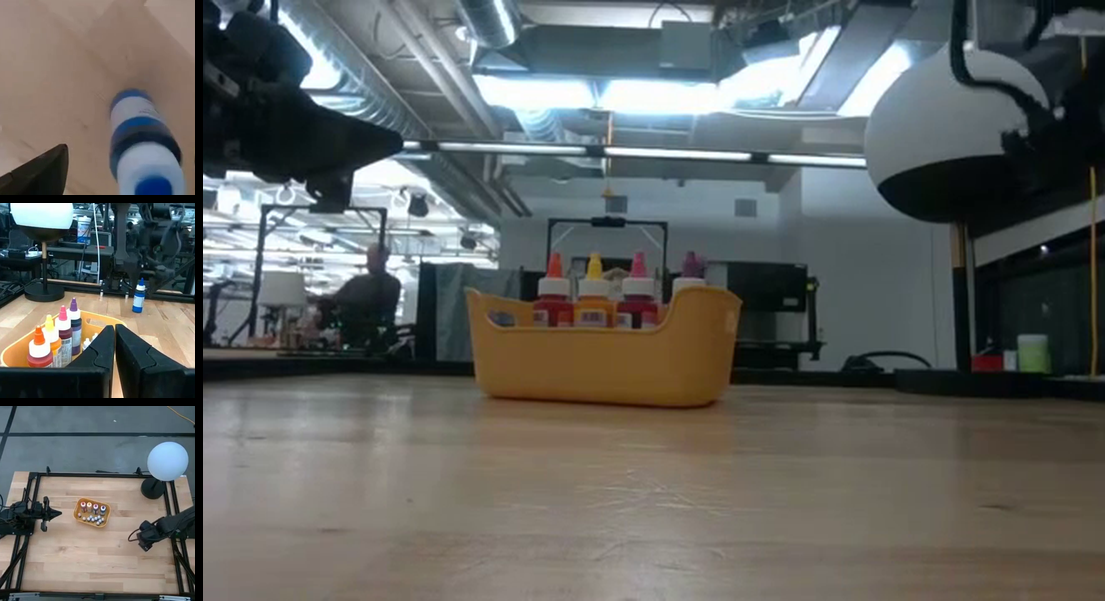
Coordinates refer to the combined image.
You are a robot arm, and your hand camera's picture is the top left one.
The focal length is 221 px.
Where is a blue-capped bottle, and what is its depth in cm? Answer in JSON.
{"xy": [141, 148], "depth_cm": 9.8}
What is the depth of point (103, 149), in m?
0.194
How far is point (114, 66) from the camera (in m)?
0.168
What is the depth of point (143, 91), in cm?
17.4
